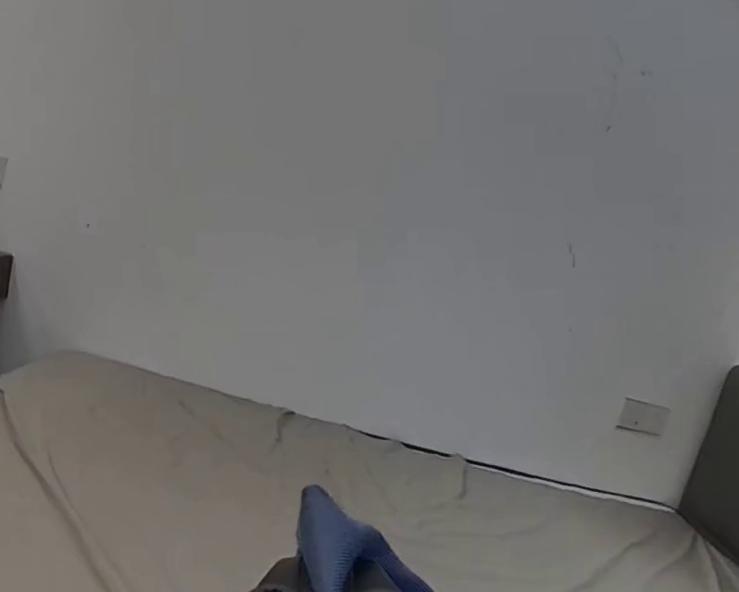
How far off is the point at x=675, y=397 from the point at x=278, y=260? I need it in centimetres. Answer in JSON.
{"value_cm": 124.7}

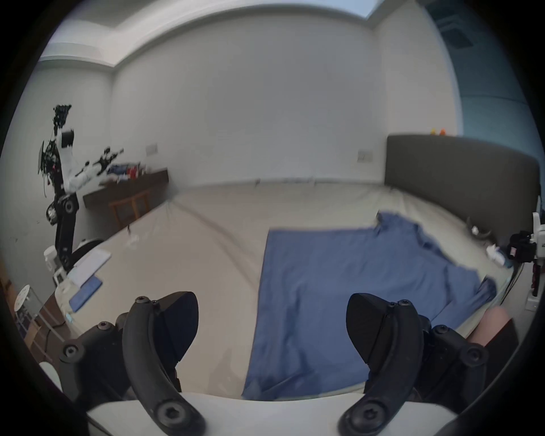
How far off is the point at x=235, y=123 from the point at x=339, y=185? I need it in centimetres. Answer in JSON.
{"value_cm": 104.8}

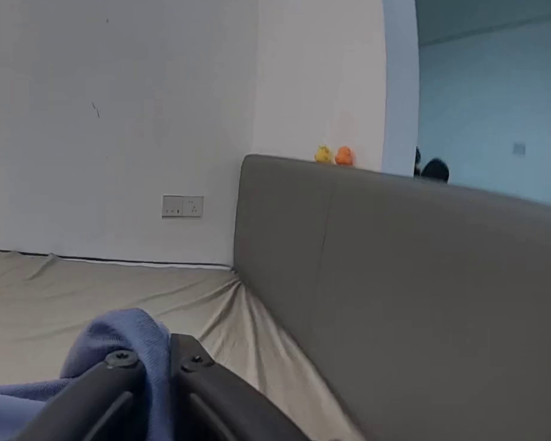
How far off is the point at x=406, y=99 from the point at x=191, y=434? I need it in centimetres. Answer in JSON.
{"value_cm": 81.2}

